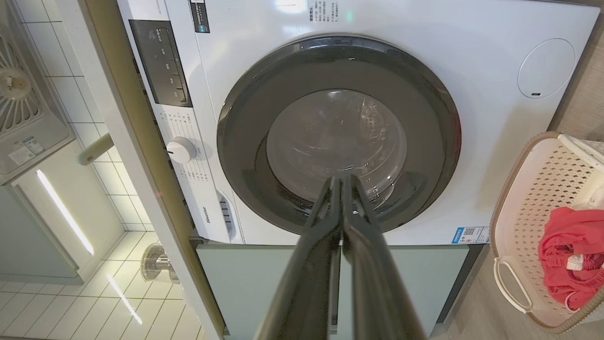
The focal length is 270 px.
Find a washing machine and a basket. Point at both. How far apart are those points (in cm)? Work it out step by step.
Washing machine: pixel (394, 86), depth ≈ 47.3 cm
Basket: pixel (565, 163), depth ≈ 47.0 cm
Gap across the image ≈ 33.0 cm
Depth gap = 47.3 - 47.0 = 0.3 cm
Total distance = √(gap across the image² + depth gap²) = √(33.0² + 0.3²) = 33.0 cm
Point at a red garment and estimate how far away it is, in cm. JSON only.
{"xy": [589, 233], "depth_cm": 40.1}
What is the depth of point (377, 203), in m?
0.648
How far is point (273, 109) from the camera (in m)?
0.506
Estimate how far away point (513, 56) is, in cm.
48.6
